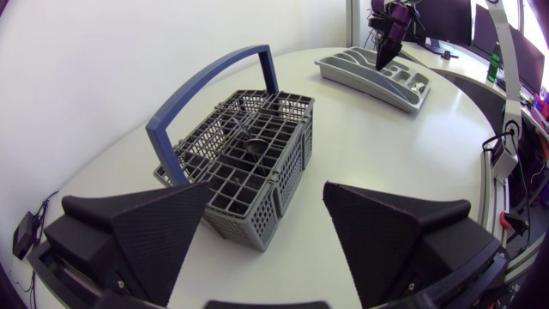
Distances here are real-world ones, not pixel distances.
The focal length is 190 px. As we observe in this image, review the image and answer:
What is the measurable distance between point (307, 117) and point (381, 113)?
0.295m

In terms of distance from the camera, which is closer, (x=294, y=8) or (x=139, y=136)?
(x=139, y=136)

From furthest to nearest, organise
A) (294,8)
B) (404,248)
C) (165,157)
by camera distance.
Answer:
(294,8), (165,157), (404,248)

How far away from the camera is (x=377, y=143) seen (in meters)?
0.359

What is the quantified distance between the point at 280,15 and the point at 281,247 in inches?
35.70

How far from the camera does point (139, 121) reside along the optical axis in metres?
0.574

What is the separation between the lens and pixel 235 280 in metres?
0.212

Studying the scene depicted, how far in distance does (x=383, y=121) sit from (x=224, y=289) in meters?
0.467

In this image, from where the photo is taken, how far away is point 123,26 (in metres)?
0.395

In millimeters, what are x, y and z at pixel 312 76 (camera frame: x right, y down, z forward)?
(157, -215, 623)

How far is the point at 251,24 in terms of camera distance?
70.9cm

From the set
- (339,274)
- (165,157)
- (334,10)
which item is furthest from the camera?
(334,10)

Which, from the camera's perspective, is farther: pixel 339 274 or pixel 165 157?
pixel 339 274

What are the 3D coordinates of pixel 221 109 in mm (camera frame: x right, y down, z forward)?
(-73, -50, 308)

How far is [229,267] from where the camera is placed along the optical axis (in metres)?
0.227

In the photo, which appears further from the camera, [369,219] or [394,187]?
[394,187]

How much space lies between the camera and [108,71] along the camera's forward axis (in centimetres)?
42.6

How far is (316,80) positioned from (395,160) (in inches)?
14.97

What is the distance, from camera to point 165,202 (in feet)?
0.208

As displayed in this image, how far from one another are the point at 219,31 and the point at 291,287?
0.769 metres

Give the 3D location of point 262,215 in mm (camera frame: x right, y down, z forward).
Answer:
(-4, 82, 202)

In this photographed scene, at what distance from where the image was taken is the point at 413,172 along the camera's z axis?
0.289 metres

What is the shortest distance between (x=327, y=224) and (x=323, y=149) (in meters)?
0.156
